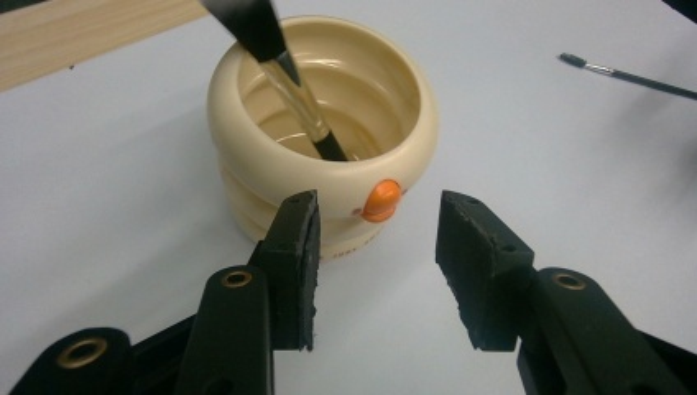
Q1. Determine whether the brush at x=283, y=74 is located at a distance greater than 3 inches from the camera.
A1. yes

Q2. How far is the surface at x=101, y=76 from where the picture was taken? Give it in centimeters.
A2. 24.4 centimeters

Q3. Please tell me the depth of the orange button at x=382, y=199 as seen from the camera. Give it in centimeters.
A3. 13.9 centimeters

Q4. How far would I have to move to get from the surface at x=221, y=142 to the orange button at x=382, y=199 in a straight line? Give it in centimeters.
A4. 6.7 centimeters

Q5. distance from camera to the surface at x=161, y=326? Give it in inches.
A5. 7.3 inches

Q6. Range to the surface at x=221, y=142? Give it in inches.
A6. 5.5 inches

